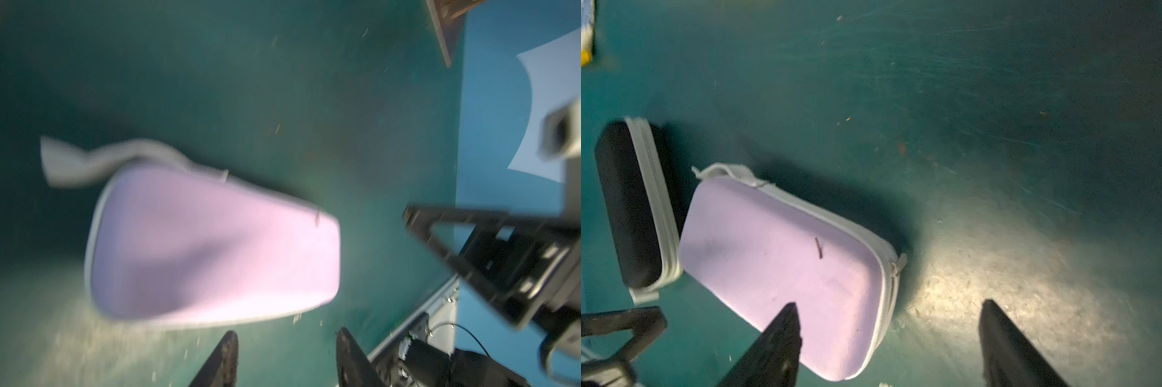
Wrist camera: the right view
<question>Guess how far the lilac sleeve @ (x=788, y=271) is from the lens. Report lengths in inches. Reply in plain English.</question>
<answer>The camera sees the lilac sleeve @ (x=788, y=271) at a depth of 6.8 in.</answer>
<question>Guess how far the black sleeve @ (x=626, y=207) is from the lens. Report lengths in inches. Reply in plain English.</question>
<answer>The camera sees the black sleeve @ (x=626, y=207) at a depth of 11.4 in.</answer>
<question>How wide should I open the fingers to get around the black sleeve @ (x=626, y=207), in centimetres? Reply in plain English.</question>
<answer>The black sleeve @ (x=626, y=207) is approximately 6.8 cm in width.</answer>
